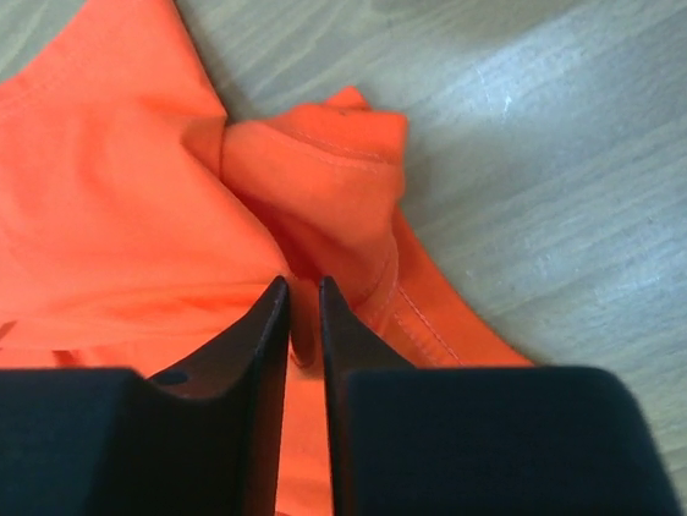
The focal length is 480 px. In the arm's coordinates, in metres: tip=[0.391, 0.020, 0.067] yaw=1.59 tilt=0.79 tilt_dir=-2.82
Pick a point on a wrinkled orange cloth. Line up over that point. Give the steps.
Wrinkled orange cloth: pixel (116, 225)
Where the gripper would land: (302, 288)
Offset right in the image ≈ -0.088 m
Offset up in the image ≈ 0.015 m
Image right, in the arm's axes = (cos(yaw), sin(yaw)) = (cos(1.59), sin(1.59)) = (-0.019, 1.000)
Image up, in the arm's axes = (-sin(yaw), cos(yaw)) = (-1.000, -0.019)
Move = offset right × image right + offset up × image up = -0.088 × (-0.019, 1.000) + 0.015 × (-1.000, -0.019) = (-0.013, -0.088) m
New position = tip + move = (0.391, 0.020) + (-0.013, -0.088) = (0.378, -0.068) m
Distance to move = √((-0.013)² + (-0.088)²) = 0.089 m
Lined up to begin with (within 0.02 m)? 0.089 ≥ 0.02, so no
